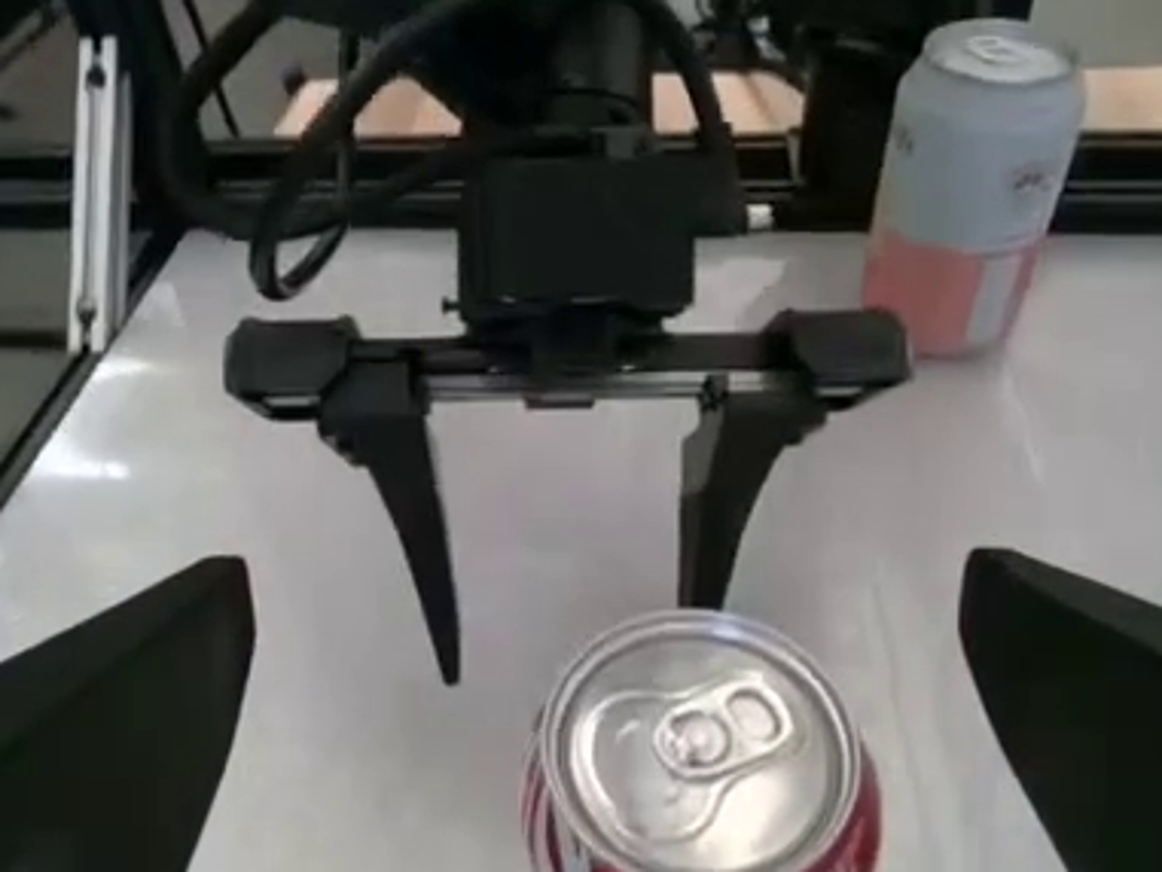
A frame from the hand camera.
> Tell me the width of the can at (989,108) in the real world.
0.063 m
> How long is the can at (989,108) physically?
0.129 m
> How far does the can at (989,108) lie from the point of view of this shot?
0.343 m
